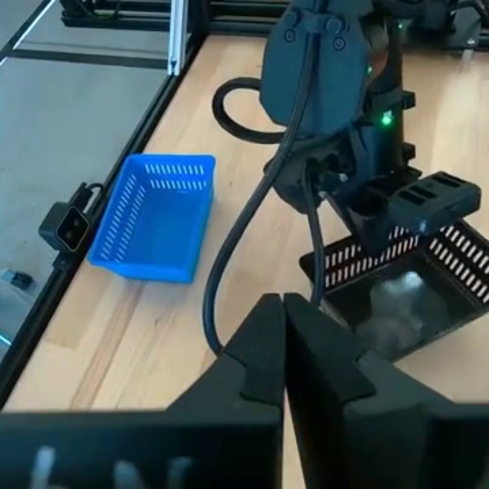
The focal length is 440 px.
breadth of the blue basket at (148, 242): 12 centimeters
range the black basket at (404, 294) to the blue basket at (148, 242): 29 centimeters
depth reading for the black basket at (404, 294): 44 centimeters
